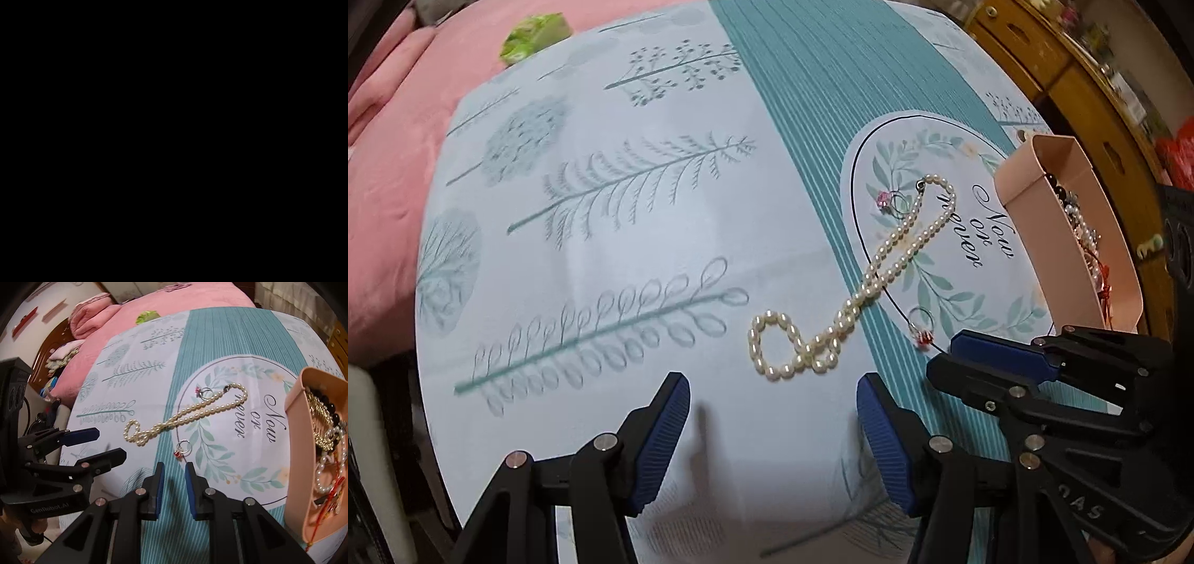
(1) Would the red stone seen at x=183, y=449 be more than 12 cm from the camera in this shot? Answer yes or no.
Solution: Yes
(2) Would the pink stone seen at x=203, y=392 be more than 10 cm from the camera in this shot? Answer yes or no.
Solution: Yes
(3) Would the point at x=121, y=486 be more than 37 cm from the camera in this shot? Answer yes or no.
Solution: No
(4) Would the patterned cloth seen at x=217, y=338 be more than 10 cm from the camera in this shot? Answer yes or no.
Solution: Yes
